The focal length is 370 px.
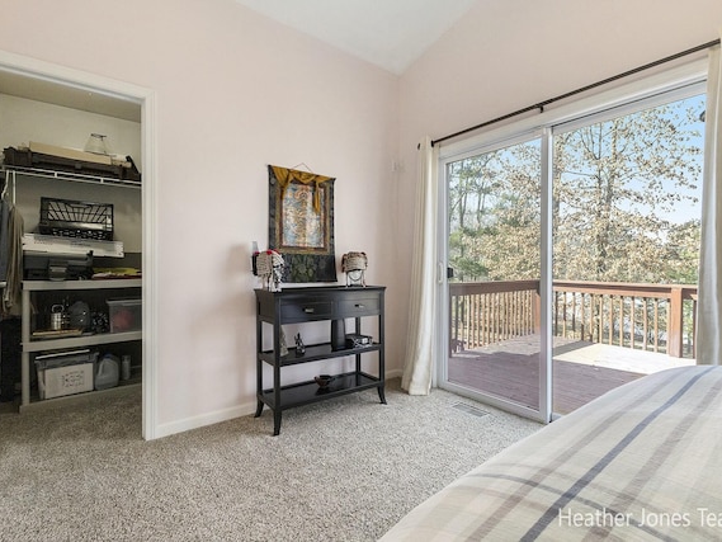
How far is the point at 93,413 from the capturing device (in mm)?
2698

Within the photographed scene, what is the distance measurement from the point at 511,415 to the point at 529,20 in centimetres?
280

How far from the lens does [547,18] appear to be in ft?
8.24

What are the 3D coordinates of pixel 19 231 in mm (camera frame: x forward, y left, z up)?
(2751, 2553, 295)

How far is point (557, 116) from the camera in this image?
2.44 meters

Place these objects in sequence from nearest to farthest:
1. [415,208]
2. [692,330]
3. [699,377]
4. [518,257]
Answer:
1. [699,377]
2. [692,330]
3. [518,257]
4. [415,208]

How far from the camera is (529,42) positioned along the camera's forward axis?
2.61 m

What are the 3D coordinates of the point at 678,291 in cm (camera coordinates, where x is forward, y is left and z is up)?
(211, -179, -11)

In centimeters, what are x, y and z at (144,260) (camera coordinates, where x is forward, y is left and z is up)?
(228, 134, 6)

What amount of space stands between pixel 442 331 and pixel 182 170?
2405mm

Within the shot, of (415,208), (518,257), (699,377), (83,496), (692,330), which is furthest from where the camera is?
(415,208)

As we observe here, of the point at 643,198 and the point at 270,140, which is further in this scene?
the point at 270,140

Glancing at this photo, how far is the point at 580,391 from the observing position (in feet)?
8.33

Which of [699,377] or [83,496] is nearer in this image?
[699,377]

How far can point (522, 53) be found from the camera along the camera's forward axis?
8.69ft

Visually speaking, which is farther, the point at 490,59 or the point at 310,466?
the point at 490,59

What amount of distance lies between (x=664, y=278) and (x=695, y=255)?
0.63 ft

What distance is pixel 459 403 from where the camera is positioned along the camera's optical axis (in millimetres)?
2935

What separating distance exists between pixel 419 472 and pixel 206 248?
75.1 inches

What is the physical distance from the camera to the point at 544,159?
2.58 meters

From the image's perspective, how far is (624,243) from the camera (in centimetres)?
230

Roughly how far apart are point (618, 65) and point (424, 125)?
1.50m

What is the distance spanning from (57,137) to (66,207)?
685 mm
